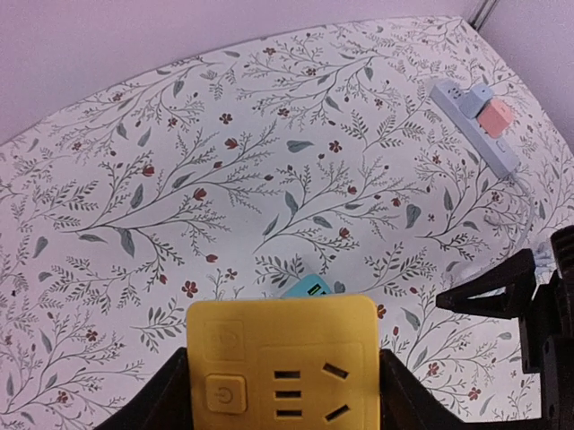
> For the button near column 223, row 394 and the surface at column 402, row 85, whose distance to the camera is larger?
surface at column 402, row 85
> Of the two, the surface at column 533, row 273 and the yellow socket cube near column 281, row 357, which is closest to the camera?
yellow socket cube near column 281, row 357
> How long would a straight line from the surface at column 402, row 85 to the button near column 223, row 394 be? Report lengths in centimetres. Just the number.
46.6
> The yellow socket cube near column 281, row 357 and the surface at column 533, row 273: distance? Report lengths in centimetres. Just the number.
18.8
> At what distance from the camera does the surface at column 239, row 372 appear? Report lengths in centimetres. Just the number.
8.2
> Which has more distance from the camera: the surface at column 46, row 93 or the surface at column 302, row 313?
surface at column 46, row 93
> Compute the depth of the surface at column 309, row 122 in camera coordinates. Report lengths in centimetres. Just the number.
37.9
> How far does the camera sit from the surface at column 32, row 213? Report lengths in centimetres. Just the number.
30.9
